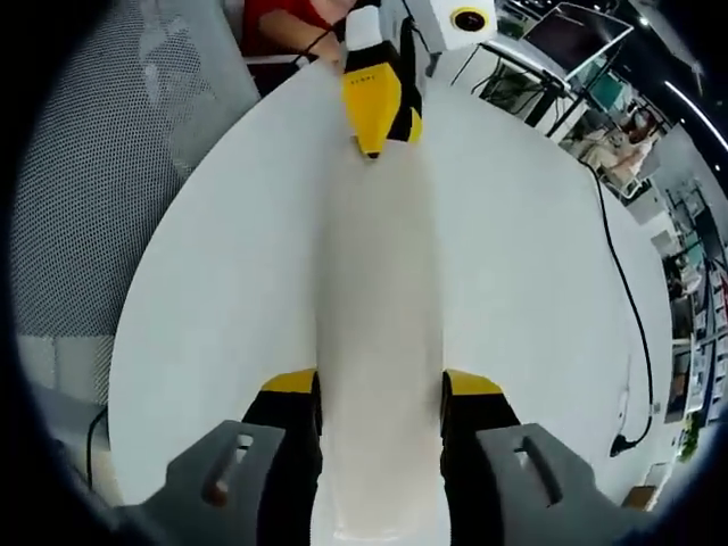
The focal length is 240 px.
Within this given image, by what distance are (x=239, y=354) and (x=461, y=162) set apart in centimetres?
26.3

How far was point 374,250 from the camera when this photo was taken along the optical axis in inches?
4.20

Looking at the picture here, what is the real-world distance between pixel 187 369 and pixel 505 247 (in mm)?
270

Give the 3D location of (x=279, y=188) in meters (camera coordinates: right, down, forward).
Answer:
(-0.078, -0.062, 0.176)

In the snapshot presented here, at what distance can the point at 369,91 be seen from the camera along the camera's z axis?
0.099 meters

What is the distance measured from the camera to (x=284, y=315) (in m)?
0.141

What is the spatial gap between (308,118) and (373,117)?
15.6cm

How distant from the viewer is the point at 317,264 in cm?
15.8

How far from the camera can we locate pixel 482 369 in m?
0.150

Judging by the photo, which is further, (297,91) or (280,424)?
(297,91)

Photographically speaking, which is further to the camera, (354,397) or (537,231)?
(537,231)

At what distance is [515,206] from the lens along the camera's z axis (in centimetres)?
22.1

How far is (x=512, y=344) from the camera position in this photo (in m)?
0.161

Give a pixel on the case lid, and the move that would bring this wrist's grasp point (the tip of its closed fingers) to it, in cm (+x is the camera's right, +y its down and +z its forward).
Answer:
(375, 341), offset (-1.2, -2.4, -3.1)

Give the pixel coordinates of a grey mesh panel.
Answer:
(102,148)

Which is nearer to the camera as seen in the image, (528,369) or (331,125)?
(528,369)

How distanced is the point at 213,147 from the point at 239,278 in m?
0.156

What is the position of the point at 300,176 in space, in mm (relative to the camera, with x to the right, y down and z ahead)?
(-63, -74, 184)

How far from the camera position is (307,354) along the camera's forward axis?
135mm
